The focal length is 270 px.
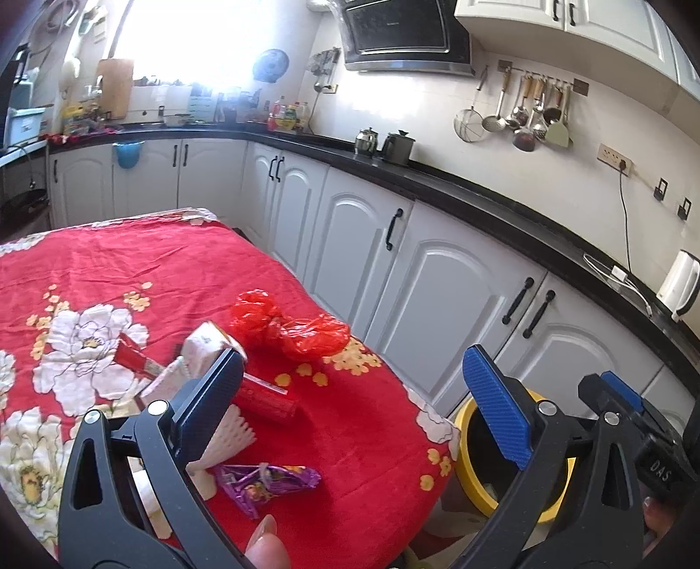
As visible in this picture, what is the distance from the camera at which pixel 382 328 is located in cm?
86.7

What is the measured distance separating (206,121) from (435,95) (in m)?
1.57

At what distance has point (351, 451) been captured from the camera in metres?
0.21

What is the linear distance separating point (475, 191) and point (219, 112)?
5.909ft

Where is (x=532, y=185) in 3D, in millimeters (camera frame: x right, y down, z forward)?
(745, -400, 862)

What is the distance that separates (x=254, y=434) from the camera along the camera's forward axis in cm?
19.3

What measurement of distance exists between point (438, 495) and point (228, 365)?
0.24 meters

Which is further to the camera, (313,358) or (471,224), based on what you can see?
(471,224)

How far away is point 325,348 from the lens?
0.851 feet

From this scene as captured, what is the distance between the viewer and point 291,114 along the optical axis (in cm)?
162.8

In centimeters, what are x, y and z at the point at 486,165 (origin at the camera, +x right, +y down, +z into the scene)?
(60.2, -51.8, 99.3)

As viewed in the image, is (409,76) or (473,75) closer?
(473,75)

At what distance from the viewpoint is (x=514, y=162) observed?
0.90 metres

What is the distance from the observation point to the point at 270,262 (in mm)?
435

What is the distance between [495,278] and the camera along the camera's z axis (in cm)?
56.1

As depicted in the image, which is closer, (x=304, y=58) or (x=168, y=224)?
(x=168, y=224)

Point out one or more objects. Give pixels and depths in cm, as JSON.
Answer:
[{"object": "purple wrapper", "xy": [271, 480], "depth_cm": 15.5}, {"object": "red stick packet", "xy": [267, 399], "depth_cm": 21.6}, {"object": "red-and-white wrapper", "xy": [136, 359], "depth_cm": 18.2}, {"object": "small carton", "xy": [210, 346], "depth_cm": 17.3}, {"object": "yellow-rimmed bin", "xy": [464, 421], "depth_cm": 33.0}, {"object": "crumpled red plastic bag", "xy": [289, 324], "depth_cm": 28.5}]

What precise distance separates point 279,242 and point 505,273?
103.8 cm
